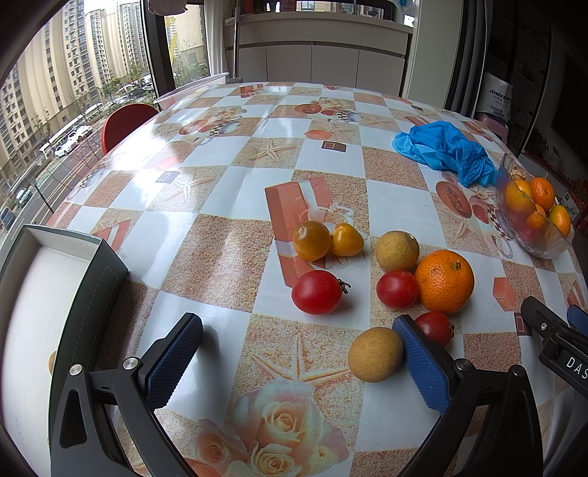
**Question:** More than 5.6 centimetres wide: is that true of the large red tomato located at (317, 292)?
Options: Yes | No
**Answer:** No

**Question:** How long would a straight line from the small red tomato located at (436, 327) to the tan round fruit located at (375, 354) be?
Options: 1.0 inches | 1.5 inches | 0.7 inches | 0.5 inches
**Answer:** 1.5 inches

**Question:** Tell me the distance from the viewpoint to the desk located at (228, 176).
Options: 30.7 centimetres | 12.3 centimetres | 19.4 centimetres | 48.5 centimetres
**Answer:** 19.4 centimetres

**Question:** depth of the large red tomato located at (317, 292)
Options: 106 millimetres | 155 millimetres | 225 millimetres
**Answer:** 106 millimetres

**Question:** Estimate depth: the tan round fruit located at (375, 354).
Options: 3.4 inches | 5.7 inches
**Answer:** 3.4 inches

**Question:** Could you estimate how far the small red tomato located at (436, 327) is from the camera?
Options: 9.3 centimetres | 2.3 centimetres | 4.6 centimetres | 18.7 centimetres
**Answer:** 9.3 centimetres

